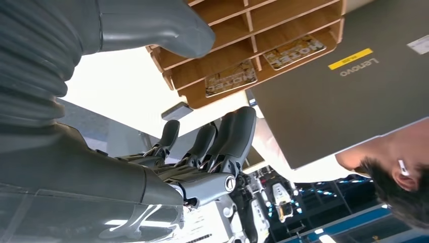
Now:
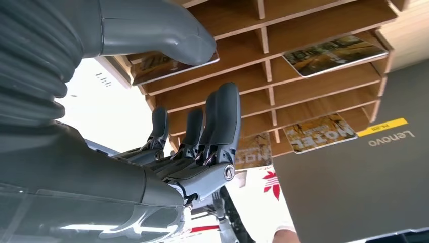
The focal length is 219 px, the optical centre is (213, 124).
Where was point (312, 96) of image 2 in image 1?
[285, 18]
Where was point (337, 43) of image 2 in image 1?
out of view
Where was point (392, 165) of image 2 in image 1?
[360, 89]
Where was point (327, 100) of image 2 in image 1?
[298, 23]
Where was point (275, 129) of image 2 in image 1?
[256, 57]
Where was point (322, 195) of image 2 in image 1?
[303, 123]
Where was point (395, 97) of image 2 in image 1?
[361, 31]
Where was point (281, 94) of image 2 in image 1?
[258, 21]
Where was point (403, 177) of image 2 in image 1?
[370, 97]
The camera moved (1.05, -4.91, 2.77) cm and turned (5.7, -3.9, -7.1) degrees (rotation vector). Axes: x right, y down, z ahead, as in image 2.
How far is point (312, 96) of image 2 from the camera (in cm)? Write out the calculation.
Match in image 1: (285, 18)
Lens distortion: small
Without the rotation = (285, 18) rotated by (-5.7, 3.9, 7.1) degrees = (310, 52)
Parallax in y = 52 - 96 = -44 px
Pixels from centre = 52 - 124 = -72 px
Depth = (focal length * move down - pixels from centre * move ahead) / parallax = (219 * (-4.91) - (-72) * 2.77) / (-44) = (-1075.29 - (-199.44)) / (-44) = -875.85 / (-44) = 19.9 cm
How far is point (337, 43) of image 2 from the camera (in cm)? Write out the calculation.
Match in image 1: out of view, so can't triangulate
Depth by eye ≈ 15.7 cm
